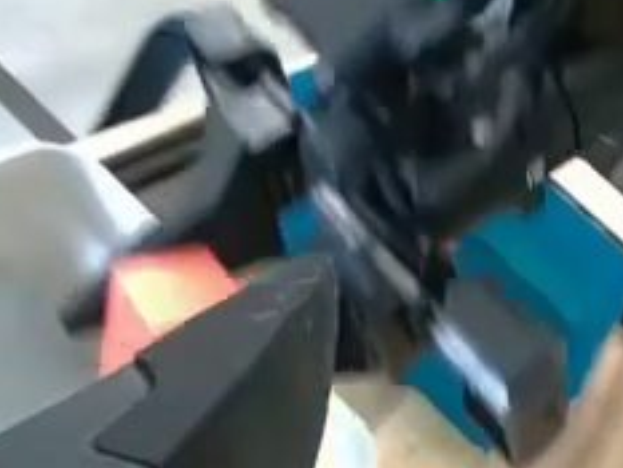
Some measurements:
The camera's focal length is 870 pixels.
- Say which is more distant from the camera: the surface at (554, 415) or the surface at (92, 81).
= surface at (92, 81)
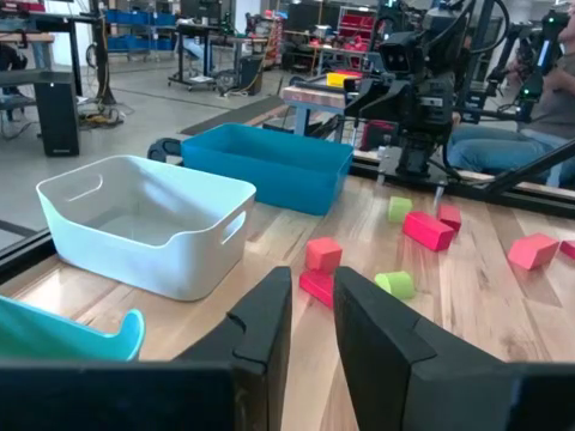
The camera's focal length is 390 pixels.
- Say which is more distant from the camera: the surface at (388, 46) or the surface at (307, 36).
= surface at (307, 36)
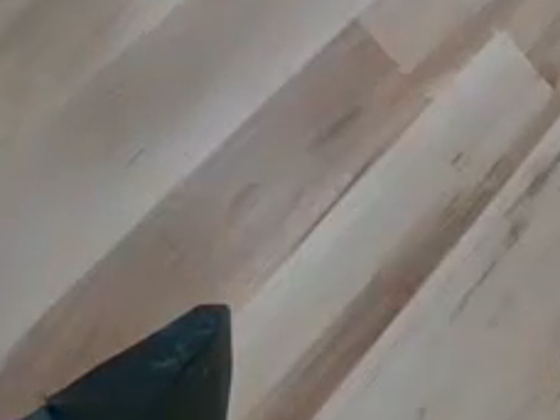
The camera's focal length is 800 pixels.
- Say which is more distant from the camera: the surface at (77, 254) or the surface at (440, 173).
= surface at (440, 173)
